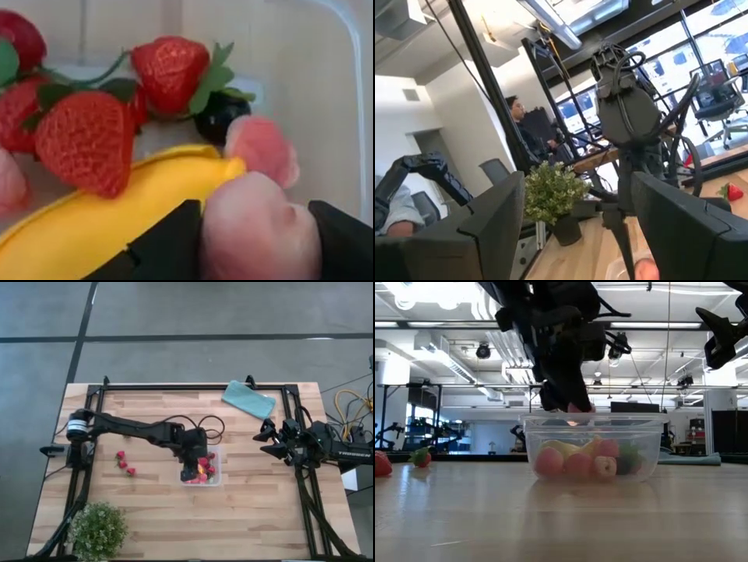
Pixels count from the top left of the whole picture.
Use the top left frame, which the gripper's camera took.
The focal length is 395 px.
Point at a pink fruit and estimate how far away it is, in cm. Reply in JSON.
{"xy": [259, 245], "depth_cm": 8.7}
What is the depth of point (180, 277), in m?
0.076
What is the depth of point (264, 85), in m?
0.180
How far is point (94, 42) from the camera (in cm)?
15.5
